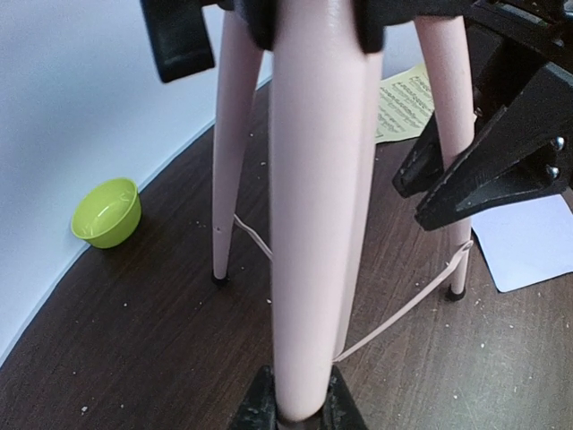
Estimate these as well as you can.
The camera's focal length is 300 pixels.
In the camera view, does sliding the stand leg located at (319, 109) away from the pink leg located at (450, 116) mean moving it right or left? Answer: left
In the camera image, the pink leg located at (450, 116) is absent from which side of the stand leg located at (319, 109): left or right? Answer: left
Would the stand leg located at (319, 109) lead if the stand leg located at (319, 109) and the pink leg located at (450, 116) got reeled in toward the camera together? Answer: yes
